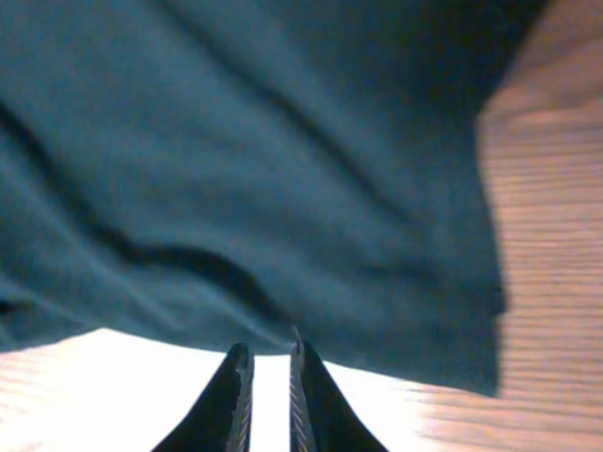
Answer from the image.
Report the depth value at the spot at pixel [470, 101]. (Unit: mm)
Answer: 192 mm
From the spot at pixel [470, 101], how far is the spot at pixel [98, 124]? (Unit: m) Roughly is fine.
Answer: 0.19 m
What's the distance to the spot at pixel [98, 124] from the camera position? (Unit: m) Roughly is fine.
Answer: 0.22 m
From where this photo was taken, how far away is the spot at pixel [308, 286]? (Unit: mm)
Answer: 217 mm
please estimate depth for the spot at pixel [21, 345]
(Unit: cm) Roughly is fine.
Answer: 25 cm
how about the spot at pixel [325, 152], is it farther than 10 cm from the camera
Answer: Yep
